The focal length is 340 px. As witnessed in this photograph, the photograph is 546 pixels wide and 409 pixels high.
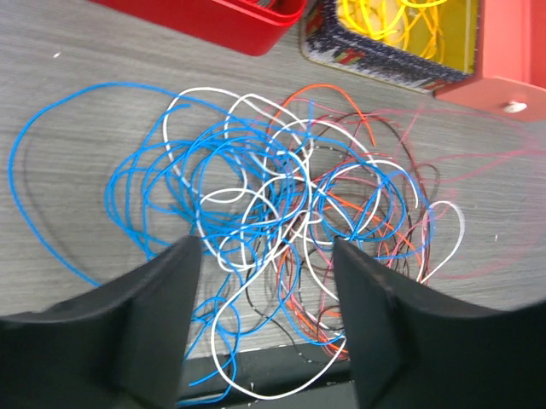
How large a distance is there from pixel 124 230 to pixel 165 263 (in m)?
0.14

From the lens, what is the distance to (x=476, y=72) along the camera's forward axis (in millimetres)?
323

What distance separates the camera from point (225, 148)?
26.6cm

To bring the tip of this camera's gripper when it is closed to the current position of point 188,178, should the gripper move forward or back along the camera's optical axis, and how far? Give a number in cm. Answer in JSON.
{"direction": "forward", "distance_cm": 10.9}

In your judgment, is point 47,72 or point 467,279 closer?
point 47,72

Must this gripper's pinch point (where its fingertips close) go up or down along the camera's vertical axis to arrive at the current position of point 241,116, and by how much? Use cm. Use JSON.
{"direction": "up", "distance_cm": 9.3}

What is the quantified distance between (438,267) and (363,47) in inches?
9.66

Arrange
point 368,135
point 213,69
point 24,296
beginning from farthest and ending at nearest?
point 368,135
point 213,69
point 24,296

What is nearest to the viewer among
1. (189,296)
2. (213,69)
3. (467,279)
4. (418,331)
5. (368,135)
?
(418,331)

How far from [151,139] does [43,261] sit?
0.11m

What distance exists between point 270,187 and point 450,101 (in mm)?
255

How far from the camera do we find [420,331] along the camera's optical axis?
64 millimetres

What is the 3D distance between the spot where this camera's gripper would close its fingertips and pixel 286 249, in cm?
14.0

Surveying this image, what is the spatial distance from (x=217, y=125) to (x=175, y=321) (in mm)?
188

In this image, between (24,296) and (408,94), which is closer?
(24,296)

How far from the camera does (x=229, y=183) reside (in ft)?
0.89

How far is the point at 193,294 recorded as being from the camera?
0.14 meters

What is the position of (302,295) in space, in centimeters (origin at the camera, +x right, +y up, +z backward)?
(2.6, -7.9, -29.8)

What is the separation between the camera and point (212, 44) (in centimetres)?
26.9

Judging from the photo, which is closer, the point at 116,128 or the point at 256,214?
the point at 116,128

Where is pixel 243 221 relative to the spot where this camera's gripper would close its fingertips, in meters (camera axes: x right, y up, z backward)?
(-0.020, 0.007, -0.108)

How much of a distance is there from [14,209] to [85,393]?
203mm

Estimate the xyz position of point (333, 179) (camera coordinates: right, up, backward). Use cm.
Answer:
(5.6, 2.5, -31.1)

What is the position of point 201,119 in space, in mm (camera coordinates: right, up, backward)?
(-57, 68, -264)

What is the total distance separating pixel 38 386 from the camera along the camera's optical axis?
50 mm

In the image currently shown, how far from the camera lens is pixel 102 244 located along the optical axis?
0.23m

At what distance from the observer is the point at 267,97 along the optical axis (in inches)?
11.33
